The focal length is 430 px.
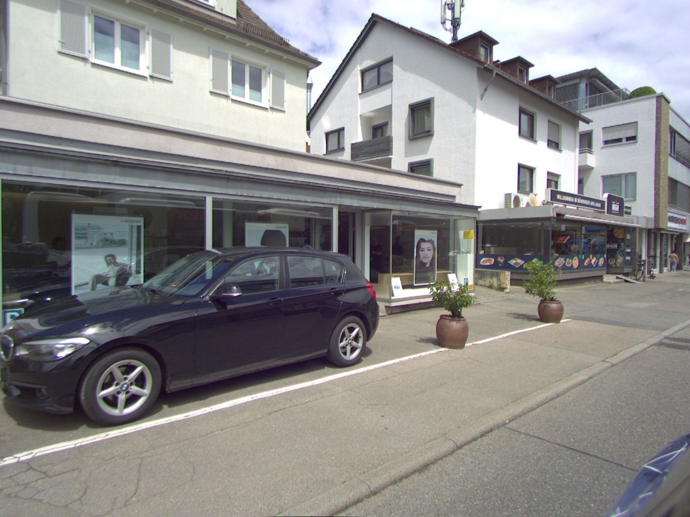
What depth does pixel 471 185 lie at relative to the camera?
1843 cm

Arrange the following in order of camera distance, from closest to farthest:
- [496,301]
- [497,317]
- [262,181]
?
[262,181]
[497,317]
[496,301]

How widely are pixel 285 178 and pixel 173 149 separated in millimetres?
2201

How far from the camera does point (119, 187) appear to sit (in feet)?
17.5

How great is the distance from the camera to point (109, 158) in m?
5.29

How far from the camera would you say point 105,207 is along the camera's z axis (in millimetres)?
10776

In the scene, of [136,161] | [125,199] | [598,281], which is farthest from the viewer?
[598,281]

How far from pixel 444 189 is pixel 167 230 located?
783 centimetres

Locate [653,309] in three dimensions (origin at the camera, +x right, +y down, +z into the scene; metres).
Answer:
(7.86, 1.24, 11.58)

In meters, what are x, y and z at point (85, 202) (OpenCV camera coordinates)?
(-6.66, -1.38, 10.50)

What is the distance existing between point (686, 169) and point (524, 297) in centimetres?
2925

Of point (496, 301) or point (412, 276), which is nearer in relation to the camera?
point (412, 276)

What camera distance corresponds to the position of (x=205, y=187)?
6147 millimetres

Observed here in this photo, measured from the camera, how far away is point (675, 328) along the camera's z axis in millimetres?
8879

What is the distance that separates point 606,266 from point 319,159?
17068 mm

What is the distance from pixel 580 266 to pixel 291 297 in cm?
1711

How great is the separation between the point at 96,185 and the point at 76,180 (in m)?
0.23

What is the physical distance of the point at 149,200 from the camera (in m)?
10.3

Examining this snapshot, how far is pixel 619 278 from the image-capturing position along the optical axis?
21.6 meters

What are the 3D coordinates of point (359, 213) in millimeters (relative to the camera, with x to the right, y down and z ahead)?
(309, -981, 9598)

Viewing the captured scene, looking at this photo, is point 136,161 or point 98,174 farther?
point 136,161

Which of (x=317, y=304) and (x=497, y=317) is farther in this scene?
(x=497, y=317)

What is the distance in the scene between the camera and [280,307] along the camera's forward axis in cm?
453
